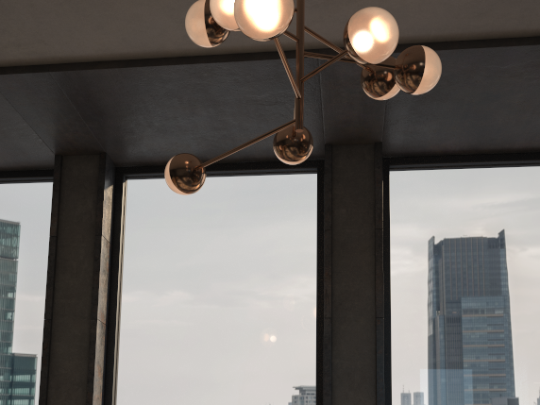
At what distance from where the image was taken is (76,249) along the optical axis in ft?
18.9

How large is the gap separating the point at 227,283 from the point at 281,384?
32.0 inches

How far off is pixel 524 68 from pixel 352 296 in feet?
5.56

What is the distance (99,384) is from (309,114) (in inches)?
89.1

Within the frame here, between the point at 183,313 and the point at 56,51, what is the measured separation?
2018 mm

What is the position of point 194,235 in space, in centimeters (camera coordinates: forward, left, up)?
(601, 54, -24)

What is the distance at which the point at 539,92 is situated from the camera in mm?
5129

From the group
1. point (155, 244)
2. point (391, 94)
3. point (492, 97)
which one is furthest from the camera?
point (155, 244)

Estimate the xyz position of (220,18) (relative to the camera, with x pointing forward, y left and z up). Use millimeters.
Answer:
(3135, 183, 652)

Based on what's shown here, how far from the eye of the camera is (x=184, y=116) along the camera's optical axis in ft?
17.8

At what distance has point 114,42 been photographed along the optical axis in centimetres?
467

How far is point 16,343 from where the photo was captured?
586cm

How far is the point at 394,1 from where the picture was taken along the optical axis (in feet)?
14.2

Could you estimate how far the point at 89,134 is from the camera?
18.6ft

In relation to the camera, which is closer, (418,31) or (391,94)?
(391,94)

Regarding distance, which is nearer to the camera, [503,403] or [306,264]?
[503,403]

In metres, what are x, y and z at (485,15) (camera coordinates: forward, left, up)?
(4.46, -1.07, 0.91)

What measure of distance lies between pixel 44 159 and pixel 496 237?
10.6 ft

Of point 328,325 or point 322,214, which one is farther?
point 322,214

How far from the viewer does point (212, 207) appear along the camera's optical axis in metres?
6.06

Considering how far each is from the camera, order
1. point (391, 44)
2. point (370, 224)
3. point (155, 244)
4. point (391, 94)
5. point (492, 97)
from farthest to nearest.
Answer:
1. point (155, 244)
2. point (370, 224)
3. point (492, 97)
4. point (391, 94)
5. point (391, 44)

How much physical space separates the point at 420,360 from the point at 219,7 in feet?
10.6

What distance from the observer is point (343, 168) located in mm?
5780
